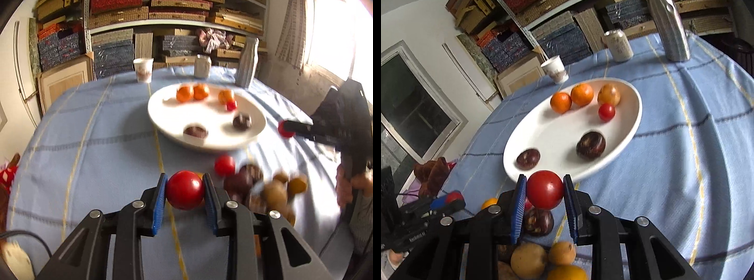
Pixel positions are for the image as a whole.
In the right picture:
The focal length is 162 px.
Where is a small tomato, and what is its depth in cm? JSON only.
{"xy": [606, 112], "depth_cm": 23.1}
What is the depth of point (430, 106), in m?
1.225
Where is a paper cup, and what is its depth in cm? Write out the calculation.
Position in the image: (556, 69)
Edges: (546, 75), (564, 66)
Apparent size = √((564 - 546)² + (75 - 66)²) = 20 px
Actual size ≈ 6.4 cm
Depth = focal length × actual size / apparent size = 162 × 6.4 / 20 = 51.8 cm
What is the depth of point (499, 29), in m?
1.424
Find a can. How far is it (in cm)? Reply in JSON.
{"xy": [619, 46], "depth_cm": 35.0}
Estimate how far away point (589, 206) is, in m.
0.078
